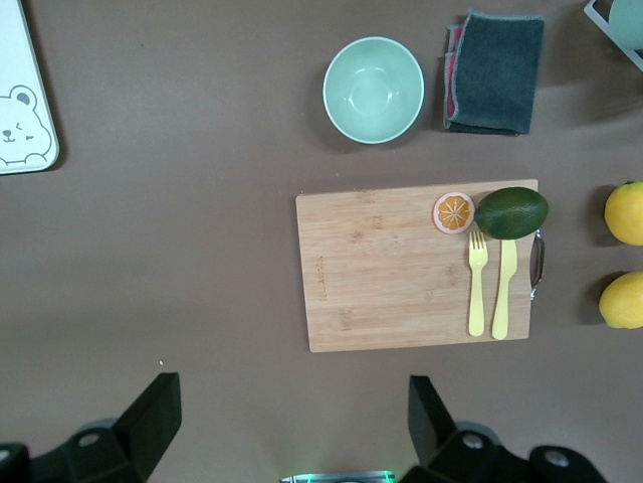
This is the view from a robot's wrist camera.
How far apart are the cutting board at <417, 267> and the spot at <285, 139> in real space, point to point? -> About 256 millimetres
